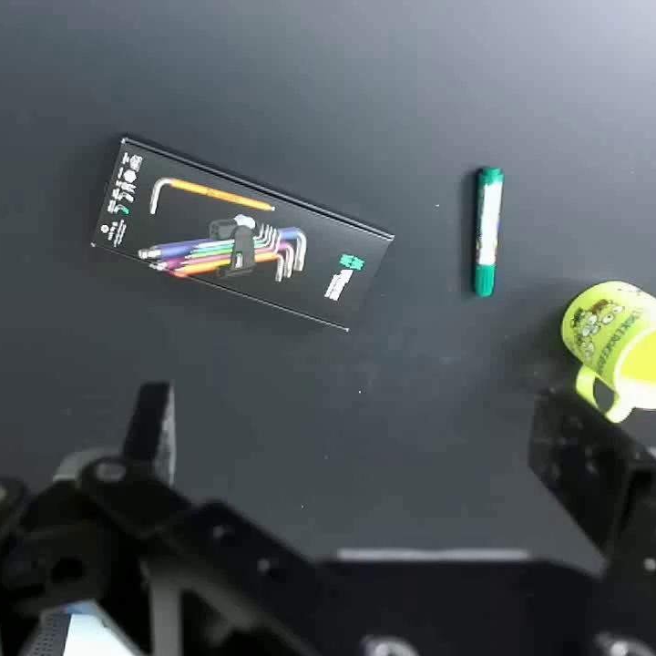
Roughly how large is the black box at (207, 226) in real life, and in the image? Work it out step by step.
True size ≈ 24.3 cm
Edge pixels: (106, 189), (369, 286)
Size in the image = sqrt((369 - 106)^2 + (286 - 189)^2) = 280 px
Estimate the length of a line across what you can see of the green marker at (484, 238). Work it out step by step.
True size ≈ 11.8 cm
Edge pixels: (480, 295), (491, 168)
Size in the image = sqrt((491 - 480)^2 + (295 - 168)^2) = 127 px
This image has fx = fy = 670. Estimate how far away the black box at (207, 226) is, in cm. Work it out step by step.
Depth = focal length * true size / size in the image = 670 * 24.3 / 280 = 58.1 cm
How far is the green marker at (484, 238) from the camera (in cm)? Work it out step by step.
Depth = focal length * true size / size in the image = 670 * 11.8 / 127 = 62.3 cm
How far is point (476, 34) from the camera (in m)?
0.545
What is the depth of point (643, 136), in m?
0.587
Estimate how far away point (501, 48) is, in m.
0.550
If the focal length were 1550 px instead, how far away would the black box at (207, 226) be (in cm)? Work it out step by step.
Depth = focal length * true size / size in the image = 1550 * 24.3 / 280 = 134.5 cm
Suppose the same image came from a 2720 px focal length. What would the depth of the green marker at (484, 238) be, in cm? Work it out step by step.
Depth = focal length * true size / size in the image = 2720 * 11.8 / 127 = 252.7 cm
